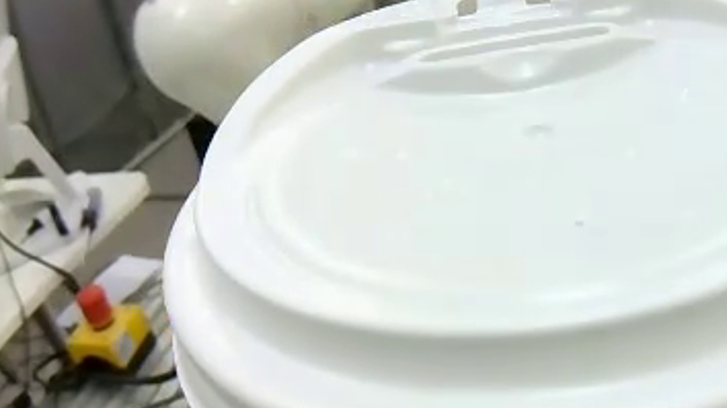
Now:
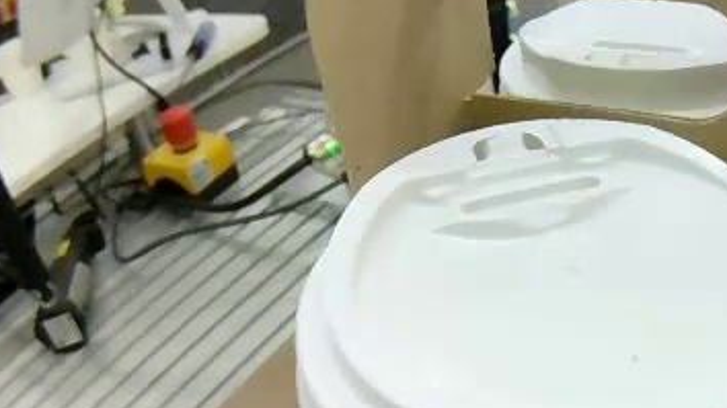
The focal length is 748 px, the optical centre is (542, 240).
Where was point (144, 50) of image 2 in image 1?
[38, 225]
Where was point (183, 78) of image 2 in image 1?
[85, 253]
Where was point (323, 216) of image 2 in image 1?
hidden
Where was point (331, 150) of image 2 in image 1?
hidden
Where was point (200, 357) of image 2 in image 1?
out of view
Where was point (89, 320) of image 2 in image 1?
out of view
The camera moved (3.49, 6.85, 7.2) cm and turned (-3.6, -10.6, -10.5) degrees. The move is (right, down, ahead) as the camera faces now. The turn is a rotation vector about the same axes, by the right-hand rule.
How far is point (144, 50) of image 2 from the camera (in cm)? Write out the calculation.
Match in image 1: (38, 225)
Lens distortion: too large to triangulate
Estimated depth ≈ 86.2 cm
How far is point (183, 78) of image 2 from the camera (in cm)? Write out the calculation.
Match in image 1: (85, 253)
Lens distortion: too large to triangulate
Estimated depth ≈ 81.9 cm
